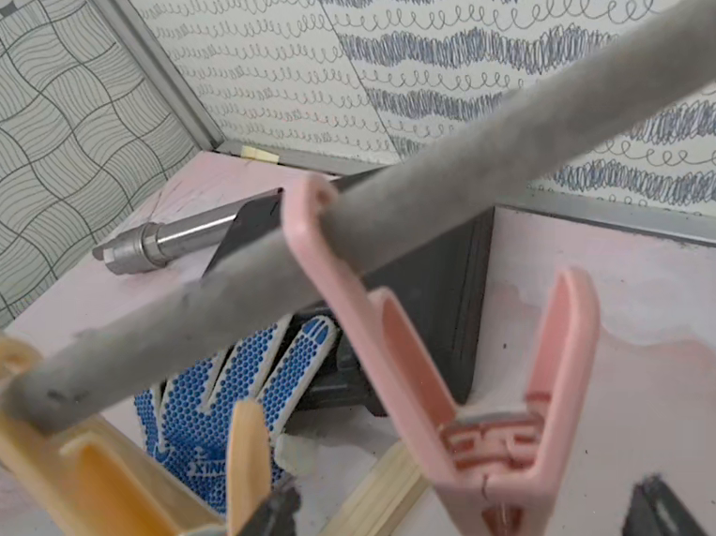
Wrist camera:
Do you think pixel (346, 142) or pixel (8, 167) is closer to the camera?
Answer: Pixel (346, 142)
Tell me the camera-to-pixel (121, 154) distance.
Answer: 886 millimeters
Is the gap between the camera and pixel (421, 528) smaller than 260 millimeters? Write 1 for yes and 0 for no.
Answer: 0
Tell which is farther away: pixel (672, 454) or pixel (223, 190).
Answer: Pixel (223, 190)
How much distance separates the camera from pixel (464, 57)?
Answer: 472 millimeters
